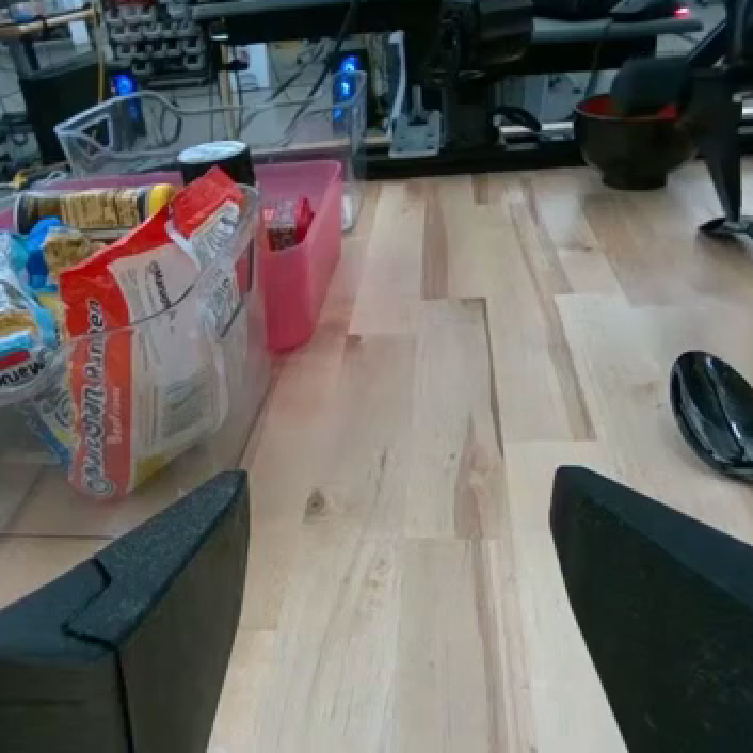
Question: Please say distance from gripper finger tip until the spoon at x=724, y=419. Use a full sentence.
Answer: The gap from the gripper tips to the spoon at x=724, y=419 is around 245mm.

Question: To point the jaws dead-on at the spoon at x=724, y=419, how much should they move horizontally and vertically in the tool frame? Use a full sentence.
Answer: Aligning the claw with the spoon at x=724, y=419 in the tool frame takes 156mm to the right and 64mm down.

